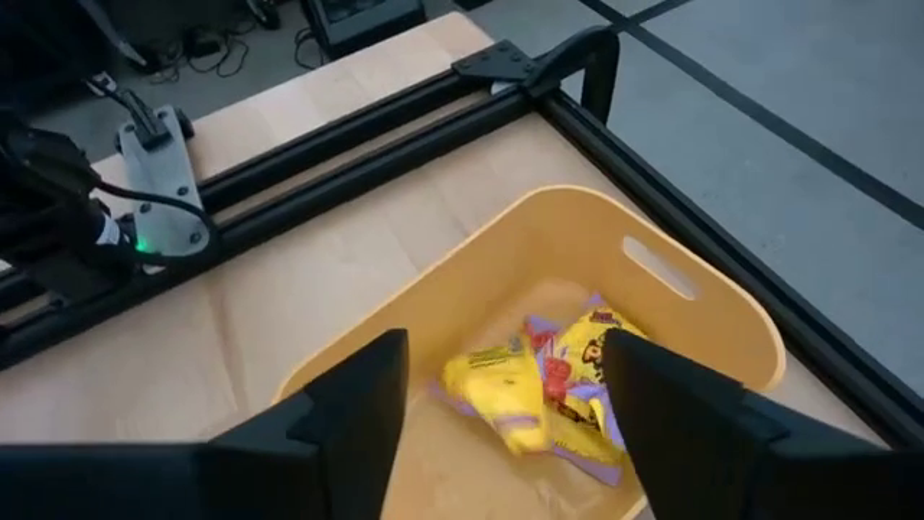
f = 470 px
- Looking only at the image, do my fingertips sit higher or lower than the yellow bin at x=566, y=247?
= lower
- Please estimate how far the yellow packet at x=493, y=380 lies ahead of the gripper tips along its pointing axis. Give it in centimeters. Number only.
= 11.5
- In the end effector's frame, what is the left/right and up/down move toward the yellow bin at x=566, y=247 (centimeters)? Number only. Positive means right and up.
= [5.1, -3.4]
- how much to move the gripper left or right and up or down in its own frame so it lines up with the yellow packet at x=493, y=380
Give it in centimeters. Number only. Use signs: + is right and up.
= [0.5, -9.0]
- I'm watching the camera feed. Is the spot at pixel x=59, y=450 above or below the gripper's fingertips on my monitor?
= below
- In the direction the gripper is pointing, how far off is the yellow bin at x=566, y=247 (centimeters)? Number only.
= 16.8
